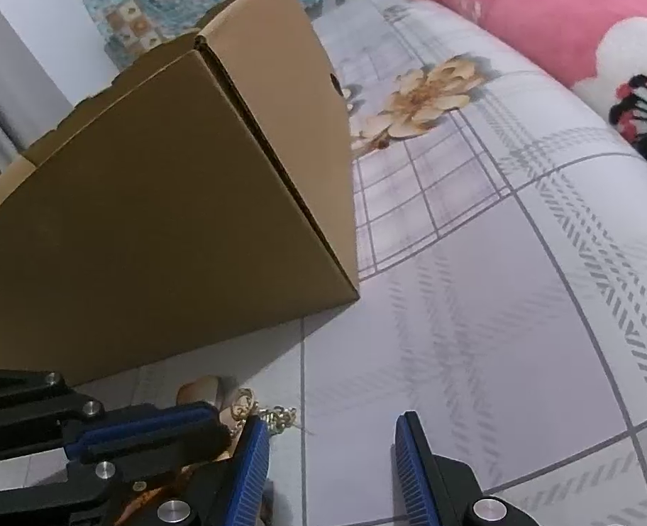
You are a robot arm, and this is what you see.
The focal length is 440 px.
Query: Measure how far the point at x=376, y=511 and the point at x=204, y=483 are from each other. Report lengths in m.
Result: It's about 0.054 m.
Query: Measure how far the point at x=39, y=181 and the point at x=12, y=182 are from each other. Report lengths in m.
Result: It's about 0.287 m.
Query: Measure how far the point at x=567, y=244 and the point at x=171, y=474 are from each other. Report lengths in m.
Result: It's about 0.151 m.
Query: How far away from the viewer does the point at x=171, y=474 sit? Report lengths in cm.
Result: Looks like 12.8 cm.
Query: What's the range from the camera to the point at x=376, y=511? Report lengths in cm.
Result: 11.1 cm.
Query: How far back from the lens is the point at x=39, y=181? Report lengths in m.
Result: Maybe 0.125 m.
